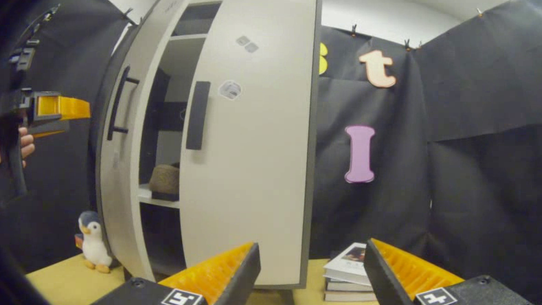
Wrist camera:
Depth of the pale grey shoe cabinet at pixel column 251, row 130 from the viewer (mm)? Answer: 444 mm
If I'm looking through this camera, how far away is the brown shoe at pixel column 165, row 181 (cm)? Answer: 45.0 cm
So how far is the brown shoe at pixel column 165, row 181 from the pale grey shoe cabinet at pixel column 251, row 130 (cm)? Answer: 23.3 cm
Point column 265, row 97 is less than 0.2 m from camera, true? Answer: no
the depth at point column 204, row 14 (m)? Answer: 0.560 m
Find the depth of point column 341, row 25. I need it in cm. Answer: 112.4 cm
